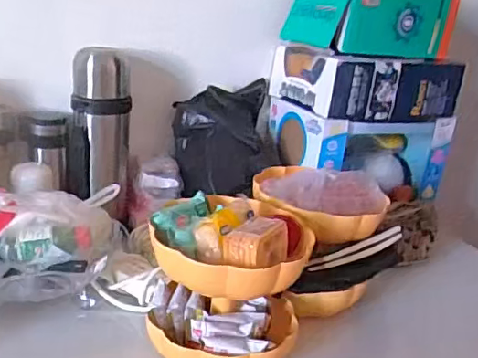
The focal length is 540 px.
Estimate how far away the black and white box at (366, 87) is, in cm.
96.1
